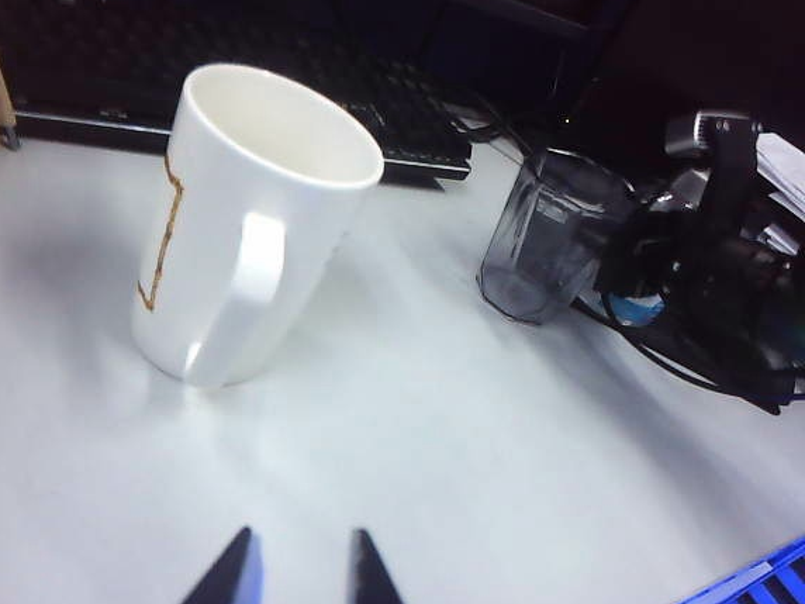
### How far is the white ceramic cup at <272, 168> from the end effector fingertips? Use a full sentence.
Right now, the white ceramic cup at <272, 168> is 6 inches from the gripper tips.

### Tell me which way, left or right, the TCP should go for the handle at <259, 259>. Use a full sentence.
Measured against the claw, the handle at <259, 259> lies left.

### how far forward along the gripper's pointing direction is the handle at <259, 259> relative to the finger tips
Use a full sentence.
Moving straight along its axis, the tool tip reaches the level of the handle at <259, 259> after 5 inches.

